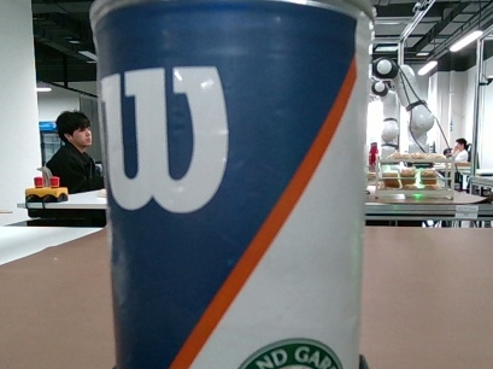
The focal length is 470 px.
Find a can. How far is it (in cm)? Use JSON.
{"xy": [234, 69], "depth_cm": 9.3}
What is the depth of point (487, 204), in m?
1.768
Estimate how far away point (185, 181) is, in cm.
9.7
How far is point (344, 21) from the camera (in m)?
0.099
